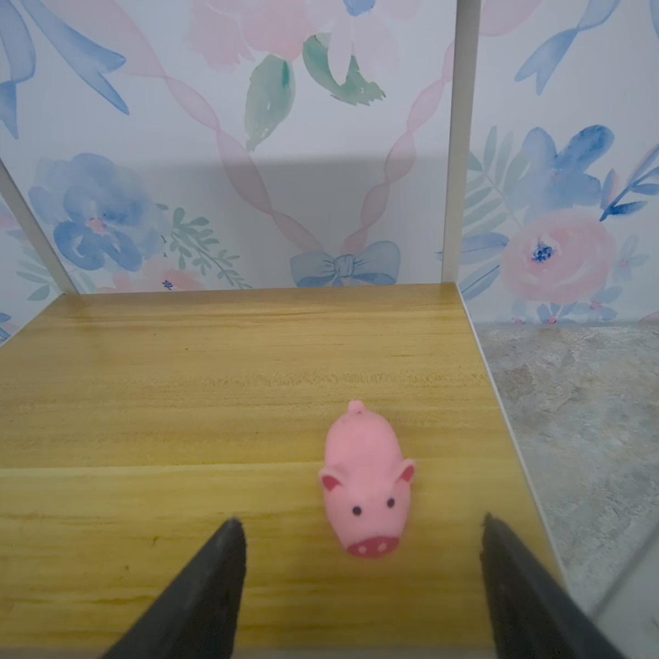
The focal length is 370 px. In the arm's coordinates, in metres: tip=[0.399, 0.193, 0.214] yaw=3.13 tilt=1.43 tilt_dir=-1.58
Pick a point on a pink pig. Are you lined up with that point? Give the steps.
Pink pig: pixel (367, 474)
Spot straight below the gripper: (364, 608)
Gap right in the image ≈ 0.003 m
Gap up in the image ≈ 0.026 m
Image right, in the arm's axes = (cos(yaw), sin(yaw)) = (cos(3.13), sin(3.13)) = (-1.000, 0.012)
Image up, in the arm's axes = (-sin(yaw), cos(yaw)) = (-0.012, -1.000)
Move = gap right × image right + gap up × image up = 0.003 × (-1.000, 0.012) + 0.026 × (-0.012, -1.000) = (-0.003, -0.026) m
Target = tip + move = (0.399, 0.193) + (-0.003, -0.026) = (0.396, 0.167) m
Length of the move = √((-0.003)² + (-0.026)²) = 0.026 m
Lined up (within 0.02 m)? 0.026 ≥ 0.02, so no
